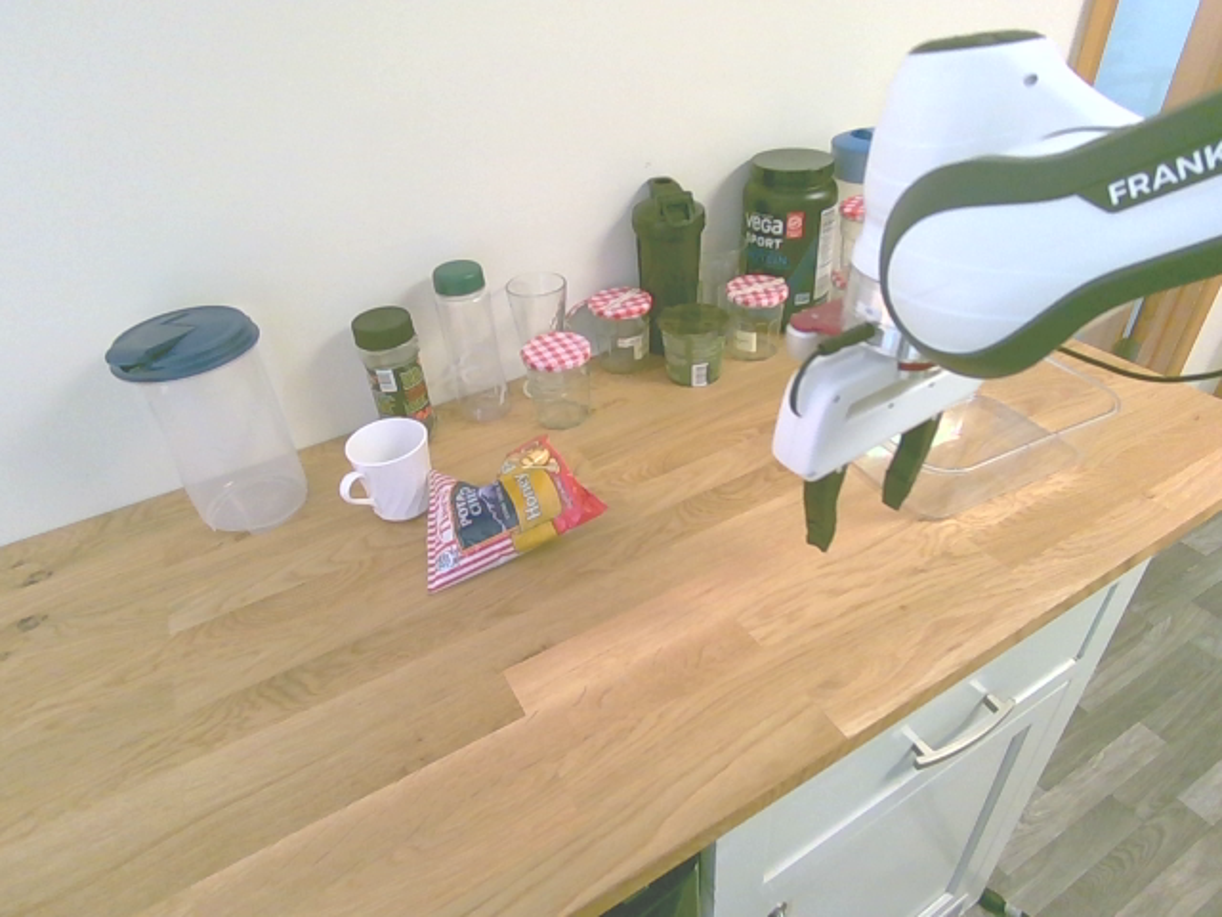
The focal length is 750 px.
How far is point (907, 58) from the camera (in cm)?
40.9
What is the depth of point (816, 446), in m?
0.48
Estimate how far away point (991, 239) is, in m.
0.31
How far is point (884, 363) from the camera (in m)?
0.48
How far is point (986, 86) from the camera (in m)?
0.38
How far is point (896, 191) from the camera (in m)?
0.42
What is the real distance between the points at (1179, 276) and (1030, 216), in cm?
5.6
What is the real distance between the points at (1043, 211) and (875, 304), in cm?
16.8
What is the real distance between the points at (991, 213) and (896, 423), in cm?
23.4
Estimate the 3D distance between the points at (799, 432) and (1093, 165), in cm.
22.8
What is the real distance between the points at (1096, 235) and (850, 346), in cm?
18.8
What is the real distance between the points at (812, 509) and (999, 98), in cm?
29.2
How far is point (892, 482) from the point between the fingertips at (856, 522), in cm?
4.6
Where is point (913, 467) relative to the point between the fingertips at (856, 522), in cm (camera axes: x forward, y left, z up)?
-1.6, -4.0, 4.5
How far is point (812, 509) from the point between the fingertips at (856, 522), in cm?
6.5
